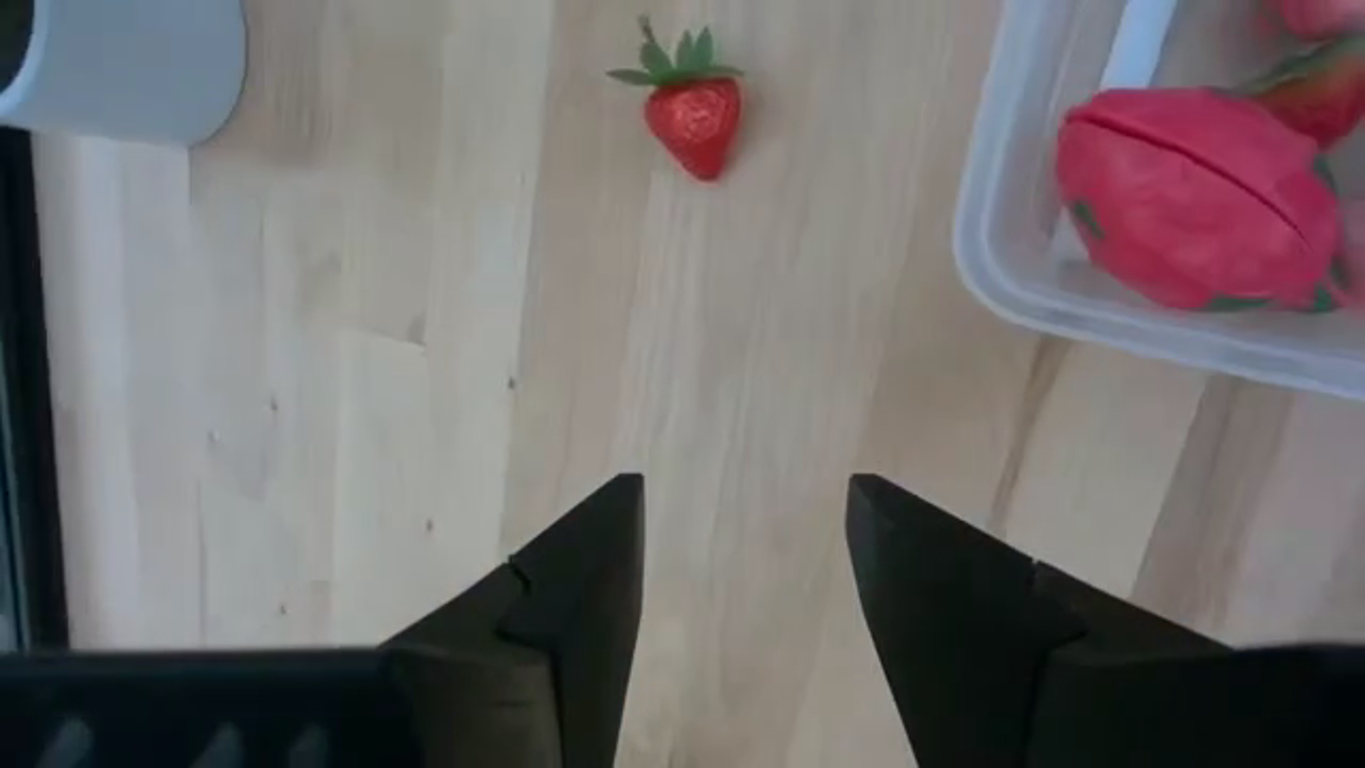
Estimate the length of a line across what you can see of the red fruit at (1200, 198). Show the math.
Physical size: about 5.1 cm
Edges: (1200, 90), (1200, 308)
Apparent size = 308 - 90 = 218 px
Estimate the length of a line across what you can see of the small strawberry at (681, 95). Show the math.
Physical size: about 2.9 cm
Edges: (647, 122), (722, 65)
Apparent size = sqrt((722 - 647)^2 + (122 - 65)^2) = 94 px
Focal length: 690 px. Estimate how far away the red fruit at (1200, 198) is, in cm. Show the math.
Distance from the camera = focal length * physical size / apparent size = 690 * 5.1 / 218 = 16.1 cm
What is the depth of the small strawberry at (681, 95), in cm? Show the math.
Distance from the camera = focal length * physical size / apparent size = 690 * 2.9 / 94 = 21.3 cm
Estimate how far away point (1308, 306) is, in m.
0.167
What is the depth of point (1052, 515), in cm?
22.5
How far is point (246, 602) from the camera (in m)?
0.369
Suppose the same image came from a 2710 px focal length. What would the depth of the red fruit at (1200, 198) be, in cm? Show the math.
Distance from the camera = focal length * physical size / apparent size = 2710 * 5.1 / 218 = 63.4 cm
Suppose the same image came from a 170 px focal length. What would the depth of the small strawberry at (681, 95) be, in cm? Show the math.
Distance from the camera = focal length * physical size / apparent size = 170 * 2.9 / 94 = 5.2 cm
